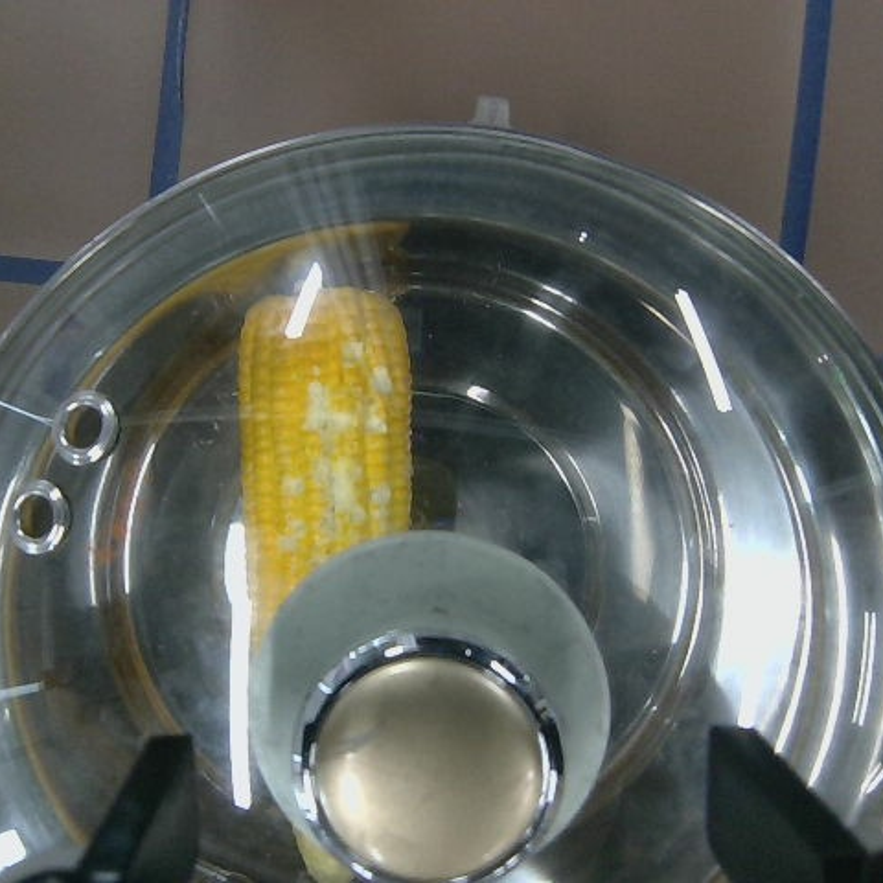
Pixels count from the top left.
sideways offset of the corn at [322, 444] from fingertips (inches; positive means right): -1.1
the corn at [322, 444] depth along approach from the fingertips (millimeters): 75
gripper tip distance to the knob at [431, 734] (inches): 0.7
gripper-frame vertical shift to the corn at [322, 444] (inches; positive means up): 1.9
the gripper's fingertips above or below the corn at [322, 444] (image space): below
